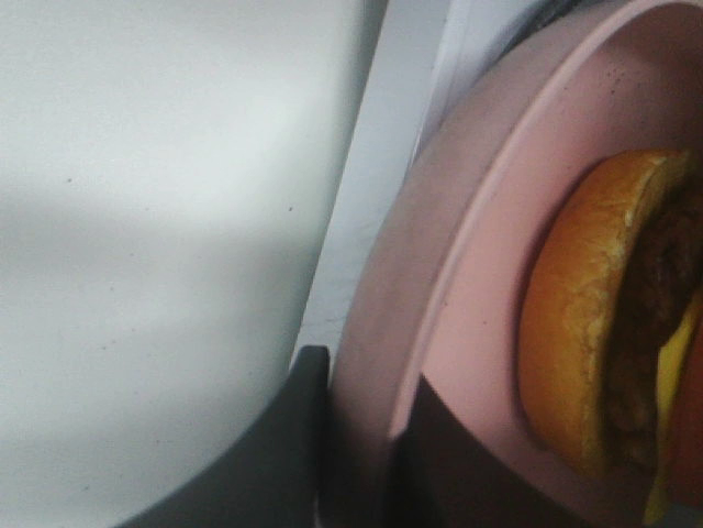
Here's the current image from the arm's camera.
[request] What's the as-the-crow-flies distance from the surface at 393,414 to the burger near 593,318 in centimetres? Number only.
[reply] 8.7
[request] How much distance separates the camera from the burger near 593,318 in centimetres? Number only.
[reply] 14.7
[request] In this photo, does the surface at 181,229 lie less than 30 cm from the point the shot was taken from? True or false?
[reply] True.
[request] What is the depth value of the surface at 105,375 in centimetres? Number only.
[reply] 15.7
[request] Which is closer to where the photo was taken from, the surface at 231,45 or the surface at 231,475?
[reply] surface at 231,475
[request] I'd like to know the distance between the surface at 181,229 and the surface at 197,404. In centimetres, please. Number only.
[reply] 5.8
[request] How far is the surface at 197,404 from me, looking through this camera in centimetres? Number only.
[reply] 17.7
